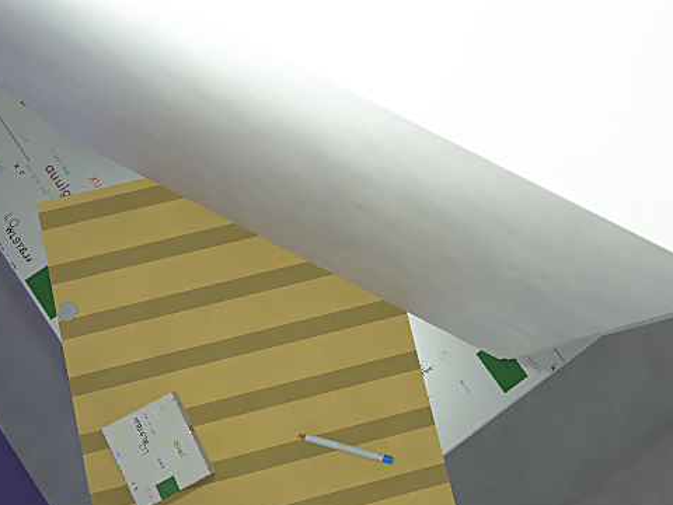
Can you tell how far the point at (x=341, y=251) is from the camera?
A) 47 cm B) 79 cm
B
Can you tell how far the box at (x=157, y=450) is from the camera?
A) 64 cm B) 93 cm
B
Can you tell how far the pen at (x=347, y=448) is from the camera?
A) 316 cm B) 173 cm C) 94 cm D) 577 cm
C
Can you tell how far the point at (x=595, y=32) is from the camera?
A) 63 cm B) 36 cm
B
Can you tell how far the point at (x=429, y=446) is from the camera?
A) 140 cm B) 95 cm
B
